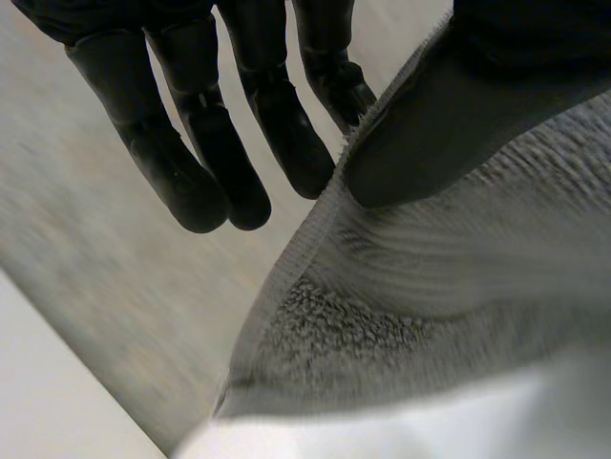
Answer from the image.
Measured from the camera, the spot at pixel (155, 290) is 55 centimetres away.
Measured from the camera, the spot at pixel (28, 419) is 41 centimetres away.
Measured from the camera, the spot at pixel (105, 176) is 52 centimetres away.
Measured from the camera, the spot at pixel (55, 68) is 50 centimetres away.
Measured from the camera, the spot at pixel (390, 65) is 58 centimetres away.
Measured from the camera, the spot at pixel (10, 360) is 43 centimetres away.
